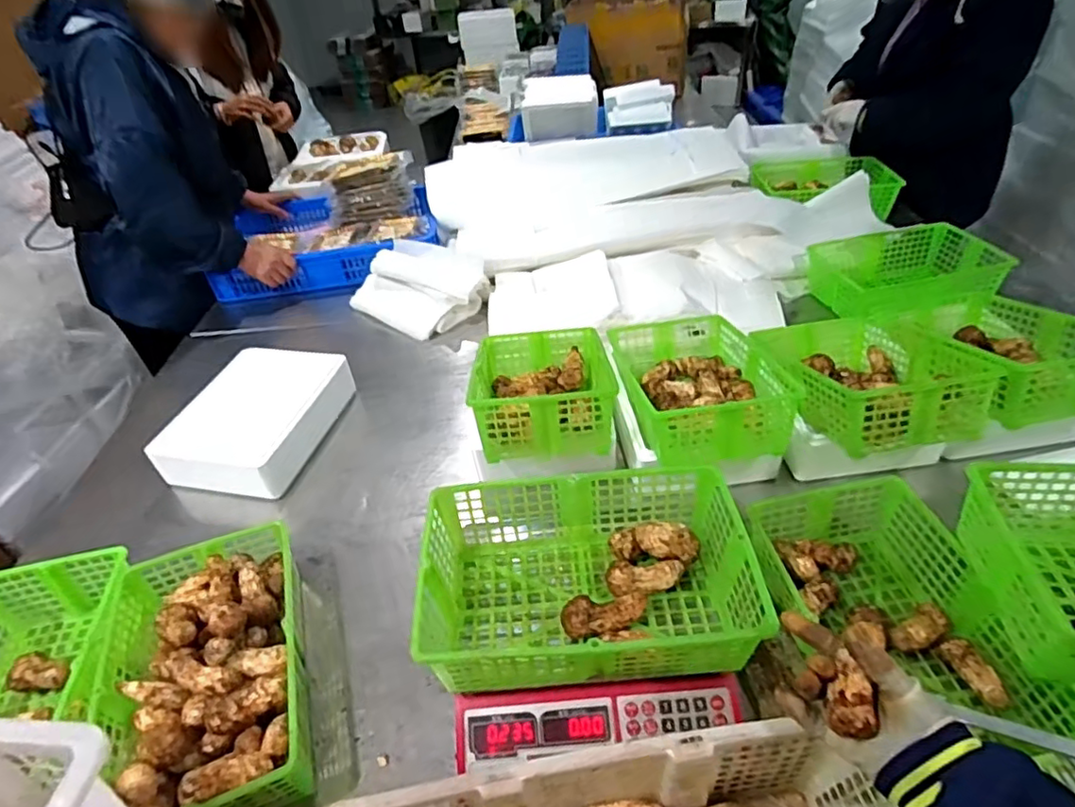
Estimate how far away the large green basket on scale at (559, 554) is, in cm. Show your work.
Edge pixels: (410, 632), (773, 601)
Actual size ~ 40.9 cm
Size in the image = sqrt((773 - 410)**2 + (632 - 601)**2) = 364 px
Focal length ~ 600 px
Depth = focal length * actual size / size in the image = 600 * 40.9 / 364 = 67.4 cm
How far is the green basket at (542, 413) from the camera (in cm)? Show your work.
Edge pixels: (466, 391), (619, 391)
Actual size ~ 25.8 cm
Size in the image = 619 - 466 = 153 px
Depth = focal length * actual size / size in the image = 600 * 25.8 / 153 = 101.2 cm
